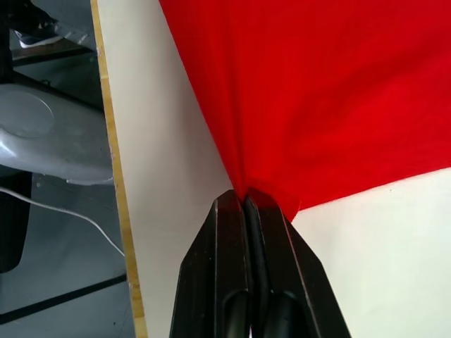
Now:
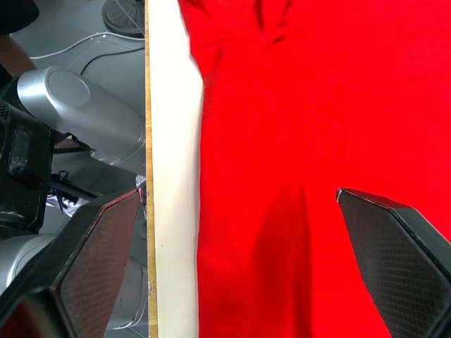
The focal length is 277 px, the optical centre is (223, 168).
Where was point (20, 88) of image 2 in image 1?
out of view
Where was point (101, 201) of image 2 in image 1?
on the gripper
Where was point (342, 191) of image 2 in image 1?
on the gripper
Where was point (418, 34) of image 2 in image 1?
out of view
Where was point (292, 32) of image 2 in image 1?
out of view
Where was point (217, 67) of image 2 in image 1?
out of view
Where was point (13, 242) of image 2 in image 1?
out of view
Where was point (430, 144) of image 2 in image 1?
out of view
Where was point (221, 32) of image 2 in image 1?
out of view
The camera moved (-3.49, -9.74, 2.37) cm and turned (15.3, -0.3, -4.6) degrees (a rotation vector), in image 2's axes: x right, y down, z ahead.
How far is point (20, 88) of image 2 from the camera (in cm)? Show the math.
Same point in image 1: out of view, so can't triangulate
Estimated depth ≈ 33.3 cm
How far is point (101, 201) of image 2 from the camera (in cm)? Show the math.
Same point in image 1: it moves with the camera, so can't triangulate
Estimated depth ≈ 8.0 cm
